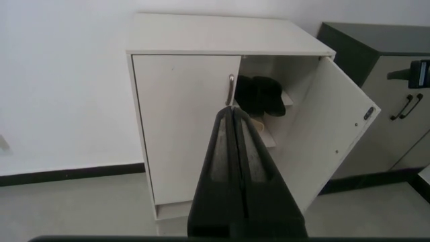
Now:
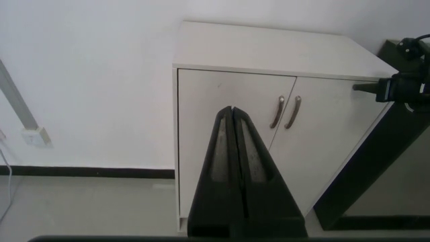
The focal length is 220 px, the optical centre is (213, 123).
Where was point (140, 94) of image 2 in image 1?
[102, 89]
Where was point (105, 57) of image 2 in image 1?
[60, 53]
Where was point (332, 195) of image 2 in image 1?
hidden
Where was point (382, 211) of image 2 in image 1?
[337, 175]
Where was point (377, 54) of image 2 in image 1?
[316, 35]
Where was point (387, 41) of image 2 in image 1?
[323, 23]
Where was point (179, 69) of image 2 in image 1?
[133, 55]
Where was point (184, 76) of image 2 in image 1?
[139, 62]
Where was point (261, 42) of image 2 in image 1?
[211, 28]
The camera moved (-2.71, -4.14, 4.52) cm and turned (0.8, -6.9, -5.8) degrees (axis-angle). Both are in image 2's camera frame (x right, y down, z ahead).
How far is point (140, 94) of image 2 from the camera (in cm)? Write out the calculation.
Match in image 1: (102, 89)
Lens distortion: small
Without the rotation = (102, 89) rotated by (-0.8, 6.9, 5.8) degrees = (137, 85)
Shift in y = 85 - 94 = -9 px, too small to triangulate
Estimated depth ≈ 75.0 cm
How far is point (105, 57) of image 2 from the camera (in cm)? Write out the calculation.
Match in image 1: (60, 53)
Lens distortion: small
Without the rotation = (60, 53) rotated by (-0.8, 6.9, 5.8) degrees = (104, 48)
Shift in y = 48 - 57 = -9 px, too small to triangulate
Estimated depth ≈ 66.4 cm
